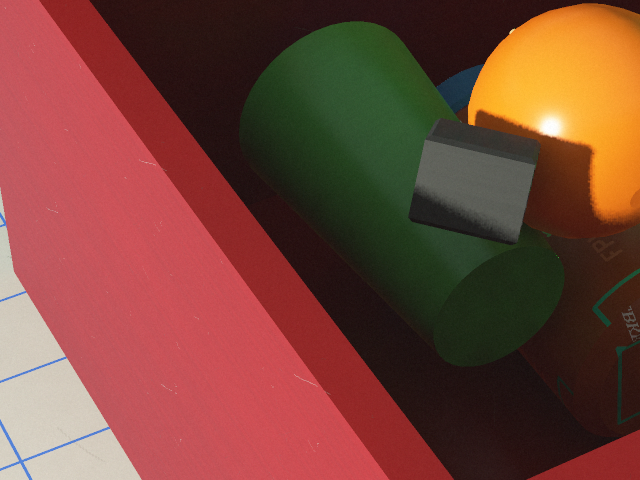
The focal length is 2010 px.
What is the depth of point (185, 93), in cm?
70.5
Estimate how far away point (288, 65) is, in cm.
65.6
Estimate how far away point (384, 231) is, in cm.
61.7
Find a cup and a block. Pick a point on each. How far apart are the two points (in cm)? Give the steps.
Cup: at (358, 186), depth ≈ 62.7 cm
Block: at (474, 181), depth ≈ 55.1 cm
Difference across the image ≈ 3.0 cm
Depth difference = 62.7 - 55.1 = 7.6 cm
Total distance = √(difference across the image² + depth difference²) = √(3.0² + 7.6²) = 8.2 cm
